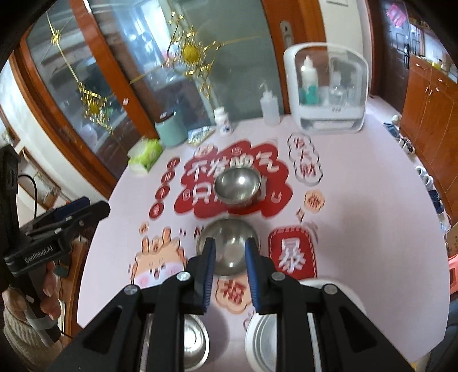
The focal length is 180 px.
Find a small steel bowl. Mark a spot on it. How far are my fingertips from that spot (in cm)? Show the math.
Where the fingertips would meet: at (231, 245), depth ≈ 12.9 cm
Small steel bowl: at (237, 186), depth ≈ 42.5 cm
Forward = object depth − fingertip depth = 42.5 − 12.9 = 29.6 cm
Right of the fingertips ≈ 1.8 cm
Down from the fingertips ≈ -6.2 cm
Total distance = √(forward² + right² + down²) = √(29.6² + 1.8² + (-6.2)²) = 30.3 cm
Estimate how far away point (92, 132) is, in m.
0.806
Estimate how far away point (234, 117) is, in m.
0.714
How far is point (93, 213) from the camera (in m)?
0.131
